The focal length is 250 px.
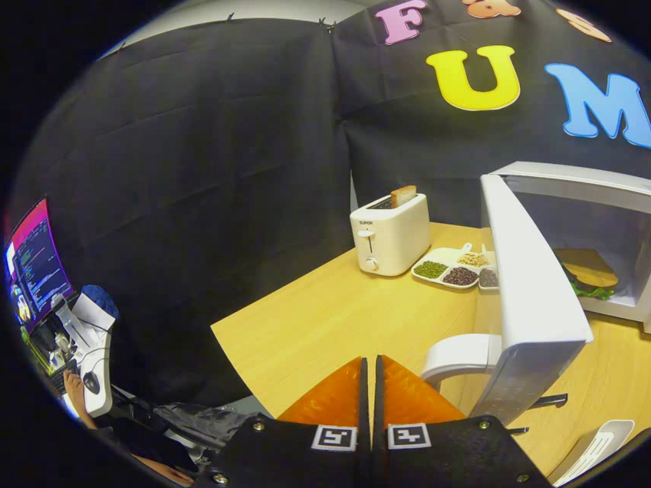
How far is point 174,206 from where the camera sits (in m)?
0.716

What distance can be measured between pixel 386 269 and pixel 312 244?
496 mm

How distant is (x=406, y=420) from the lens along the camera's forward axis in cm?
6.9

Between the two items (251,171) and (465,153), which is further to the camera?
(251,171)

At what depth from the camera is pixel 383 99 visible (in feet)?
2.668

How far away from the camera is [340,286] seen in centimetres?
56.1

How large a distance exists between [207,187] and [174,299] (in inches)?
17.54

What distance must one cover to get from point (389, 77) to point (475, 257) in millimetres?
839

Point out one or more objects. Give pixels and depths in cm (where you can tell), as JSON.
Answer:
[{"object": "microwave door", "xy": [530, 297]}, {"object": "food", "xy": [588, 274]}, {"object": "wooden table", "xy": [335, 320], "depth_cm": 44.5}, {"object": "divided tray", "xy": [454, 269], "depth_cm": 48.6}, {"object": "mouse", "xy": [91, 381]}, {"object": "toaster", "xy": [390, 234], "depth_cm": 49.8}]

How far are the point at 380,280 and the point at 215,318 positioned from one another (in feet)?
2.112

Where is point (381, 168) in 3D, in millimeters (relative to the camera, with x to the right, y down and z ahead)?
(212, -349, 950)

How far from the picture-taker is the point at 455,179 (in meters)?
0.739

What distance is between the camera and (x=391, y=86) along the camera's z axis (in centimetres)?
76.3

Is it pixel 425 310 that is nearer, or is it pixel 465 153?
pixel 425 310

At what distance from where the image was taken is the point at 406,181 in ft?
2.920

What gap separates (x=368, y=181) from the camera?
1.022m

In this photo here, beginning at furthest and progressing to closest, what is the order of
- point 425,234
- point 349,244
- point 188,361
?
1. point 349,244
2. point 188,361
3. point 425,234

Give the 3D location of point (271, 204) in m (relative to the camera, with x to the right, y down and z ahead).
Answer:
(-0.197, -0.164, 0.885)
